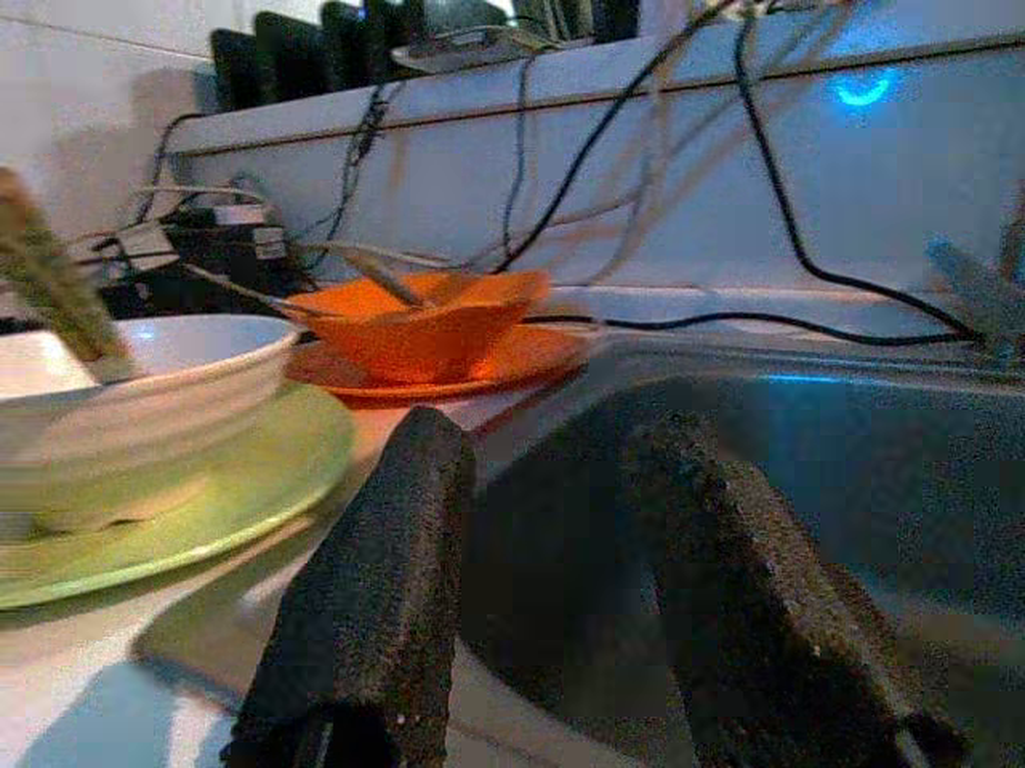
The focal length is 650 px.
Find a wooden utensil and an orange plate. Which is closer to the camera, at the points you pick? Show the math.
Wooden utensil: at (48, 277), depth ≈ 16.9 cm
Orange plate: at (487, 365), depth ≈ 45.3 cm
Comparison: 16.9 < 45.3
Closer to the camera: wooden utensil
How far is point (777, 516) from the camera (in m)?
0.073
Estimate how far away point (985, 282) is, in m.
0.376
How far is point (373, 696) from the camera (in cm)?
5.6
